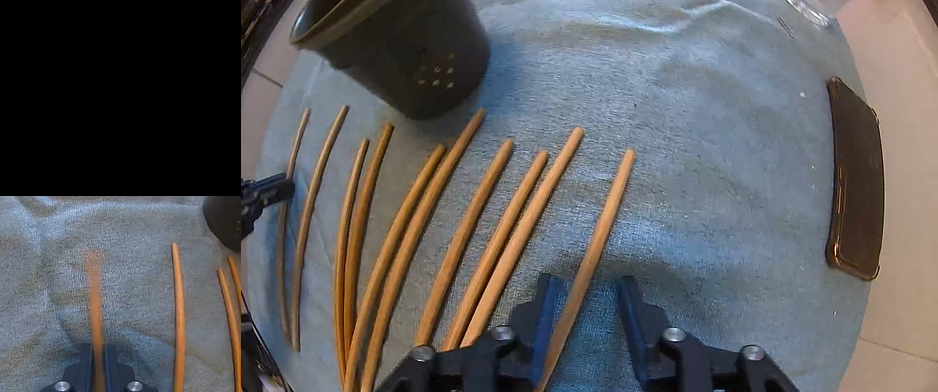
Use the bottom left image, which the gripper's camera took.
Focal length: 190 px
Prompt: Work out how far the wooden chopstick at (x=94, y=293) is from the camera's viewpoint.
Response: Approx. 0.134 m.

Prompt: If I'm looking through this camera, how far away is the grey-blue cloth at (x=39, y=220)?
Response: Approx. 0.141 m.

Prompt: How far back from the lens is the point at (x=67, y=214)?
Response: Approx. 0.145 m.

Prompt: Tell me the distance from the viewpoint to the point at (x=181, y=303).
Response: Approx. 0.142 m.

Prompt: Estimate the true distance between the point at (x=119, y=334) and the wooden chopstick at (x=94, y=293).
Response: Approx. 0.034 m.

